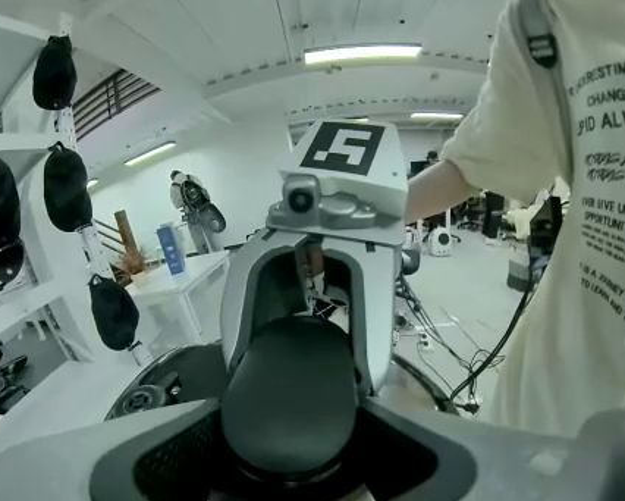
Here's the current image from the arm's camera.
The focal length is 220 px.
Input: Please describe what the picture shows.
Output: A gray device with a black rounded part and a patterned marker fills the middle, with a person in a printed cream shirt on the right, black bags hanging from white shelving on the left, and a white table behind.
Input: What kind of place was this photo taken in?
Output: It was taken indoors in a bright, white workshop or lab-like room with long ceiling lights and cables on the floor.
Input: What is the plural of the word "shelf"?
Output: The plural of "shelf" is "shelves".
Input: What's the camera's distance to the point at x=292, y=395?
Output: 9 cm.
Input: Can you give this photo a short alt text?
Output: A wide-angle view of a gray and black device with a black-and-white square marker on top, held by a person in a cream T-shirt.
